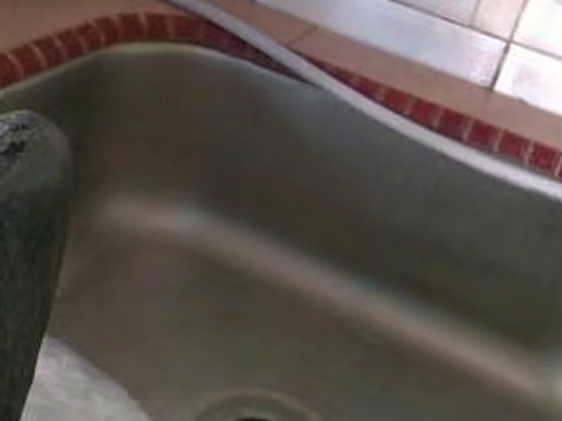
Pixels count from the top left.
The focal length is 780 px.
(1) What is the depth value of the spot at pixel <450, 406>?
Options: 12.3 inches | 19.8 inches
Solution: 19.8 inches
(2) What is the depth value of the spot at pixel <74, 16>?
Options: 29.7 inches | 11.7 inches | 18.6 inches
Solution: 18.6 inches
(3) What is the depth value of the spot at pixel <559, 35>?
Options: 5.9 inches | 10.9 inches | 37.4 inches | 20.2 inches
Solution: 20.2 inches
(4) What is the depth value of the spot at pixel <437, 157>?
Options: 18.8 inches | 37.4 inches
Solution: 18.8 inches
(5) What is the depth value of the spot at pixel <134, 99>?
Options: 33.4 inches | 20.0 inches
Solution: 20.0 inches
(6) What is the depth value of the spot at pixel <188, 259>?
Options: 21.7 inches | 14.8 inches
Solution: 21.7 inches
